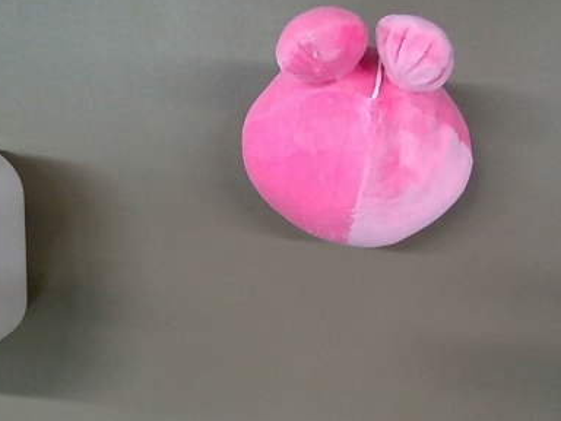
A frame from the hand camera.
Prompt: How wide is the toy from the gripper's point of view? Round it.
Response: about 17 cm

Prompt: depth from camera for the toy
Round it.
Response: about 40 cm

